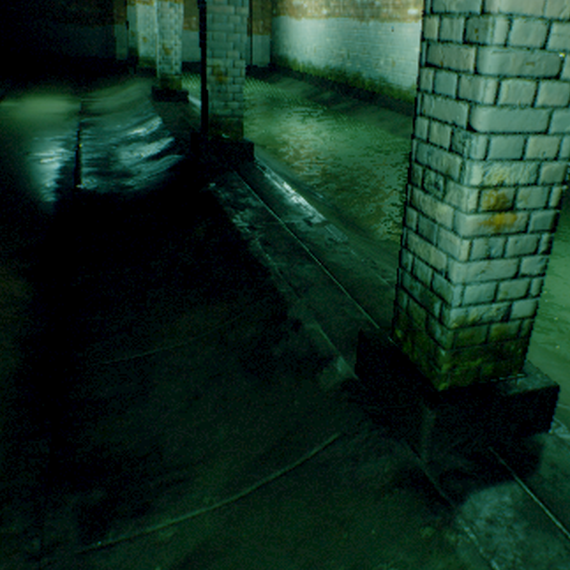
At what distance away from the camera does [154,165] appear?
23.2ft

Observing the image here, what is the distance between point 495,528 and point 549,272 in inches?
152

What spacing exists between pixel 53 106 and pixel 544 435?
1278 centimetres

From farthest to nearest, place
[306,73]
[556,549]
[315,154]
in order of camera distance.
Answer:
[306,73] → [315,154] → [556,549]

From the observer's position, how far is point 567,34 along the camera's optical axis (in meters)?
1.71

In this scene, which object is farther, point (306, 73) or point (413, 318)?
point (306, 73)

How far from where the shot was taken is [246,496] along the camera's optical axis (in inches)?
94.3

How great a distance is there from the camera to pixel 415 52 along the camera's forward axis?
11019 millimetres

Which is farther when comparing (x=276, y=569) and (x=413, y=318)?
(x=413, y=318)

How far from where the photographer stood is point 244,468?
2.52 meters

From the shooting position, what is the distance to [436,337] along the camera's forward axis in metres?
2.20

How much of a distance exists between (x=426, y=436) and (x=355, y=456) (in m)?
0.32

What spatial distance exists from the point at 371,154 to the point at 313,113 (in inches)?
154

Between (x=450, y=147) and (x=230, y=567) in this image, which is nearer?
(x=450, y=147)

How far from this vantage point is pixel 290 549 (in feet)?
7.00

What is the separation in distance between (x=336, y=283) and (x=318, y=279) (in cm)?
12

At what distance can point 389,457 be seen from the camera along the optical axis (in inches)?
88.0

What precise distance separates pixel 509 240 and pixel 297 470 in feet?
4.13

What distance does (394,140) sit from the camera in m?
10.3

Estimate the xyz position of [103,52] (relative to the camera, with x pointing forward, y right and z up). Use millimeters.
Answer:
(19246, -6134, 8066)

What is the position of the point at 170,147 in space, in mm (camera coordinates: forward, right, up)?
(7436, -1471, 1846)

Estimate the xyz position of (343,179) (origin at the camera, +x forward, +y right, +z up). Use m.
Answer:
(8.06, 0.88, 1.57)

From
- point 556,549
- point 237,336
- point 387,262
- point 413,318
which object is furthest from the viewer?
point 387,262
